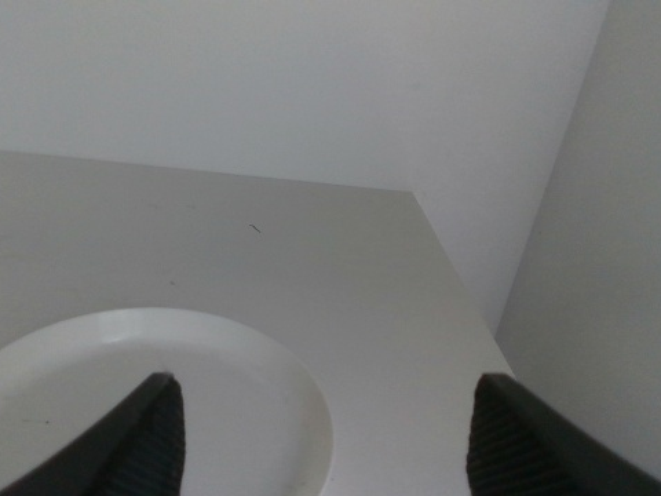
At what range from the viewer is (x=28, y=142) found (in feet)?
1.93

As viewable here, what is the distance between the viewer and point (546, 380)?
2.175 feet

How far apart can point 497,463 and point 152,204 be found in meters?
0.48

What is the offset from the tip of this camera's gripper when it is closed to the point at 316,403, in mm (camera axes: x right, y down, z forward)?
(-9, 53, 221)

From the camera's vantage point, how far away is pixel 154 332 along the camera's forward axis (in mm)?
377

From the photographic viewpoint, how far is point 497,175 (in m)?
0.67

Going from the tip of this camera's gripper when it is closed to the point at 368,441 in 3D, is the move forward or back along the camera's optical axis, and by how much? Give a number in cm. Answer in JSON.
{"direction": "forward", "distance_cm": 22.2}

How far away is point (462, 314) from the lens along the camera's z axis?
0.47m

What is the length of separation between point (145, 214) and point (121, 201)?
30 millimetres

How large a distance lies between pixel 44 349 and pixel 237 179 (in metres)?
0.31

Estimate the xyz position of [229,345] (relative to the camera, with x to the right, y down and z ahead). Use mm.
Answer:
(-62, 59, 376)

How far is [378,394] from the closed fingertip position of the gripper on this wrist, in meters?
0.26

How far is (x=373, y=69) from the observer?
1.954 feet

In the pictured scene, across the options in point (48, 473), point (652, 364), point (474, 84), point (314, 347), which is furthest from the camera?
point (474, 84)

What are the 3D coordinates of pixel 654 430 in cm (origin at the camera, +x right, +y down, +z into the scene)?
(25.2, 14.2, 50.0)

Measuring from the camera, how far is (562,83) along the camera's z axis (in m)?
0.63

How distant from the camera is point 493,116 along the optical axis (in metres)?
0.64

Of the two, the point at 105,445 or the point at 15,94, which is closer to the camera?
the point at 105,445

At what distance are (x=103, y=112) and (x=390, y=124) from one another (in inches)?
10.93

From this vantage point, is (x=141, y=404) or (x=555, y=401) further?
(x=555, y=401)

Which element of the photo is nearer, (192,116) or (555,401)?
(192,116)

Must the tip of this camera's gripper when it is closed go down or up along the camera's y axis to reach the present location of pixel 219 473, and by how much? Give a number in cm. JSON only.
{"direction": "down", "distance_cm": 7.9}

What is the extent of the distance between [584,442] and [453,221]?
61.3 cm

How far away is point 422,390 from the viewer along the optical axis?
38.5 centimetres

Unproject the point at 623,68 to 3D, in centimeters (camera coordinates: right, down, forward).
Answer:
(26.3, -16.2, 57.7)

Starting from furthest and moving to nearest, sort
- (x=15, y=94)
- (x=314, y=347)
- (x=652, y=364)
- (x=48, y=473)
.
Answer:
1. (x=15, y=94)
2. (x=652, y=364)
3. (x=314, y=347)
4. (x=48, y=473)

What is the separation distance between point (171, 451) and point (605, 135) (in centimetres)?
58.7
